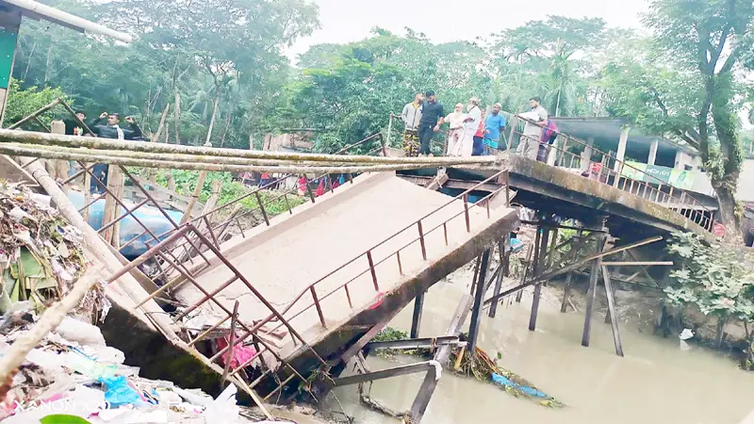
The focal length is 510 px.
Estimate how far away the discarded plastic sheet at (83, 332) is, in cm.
302.1
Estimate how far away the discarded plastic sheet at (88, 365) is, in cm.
275.8
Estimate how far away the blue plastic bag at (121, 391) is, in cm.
272.5
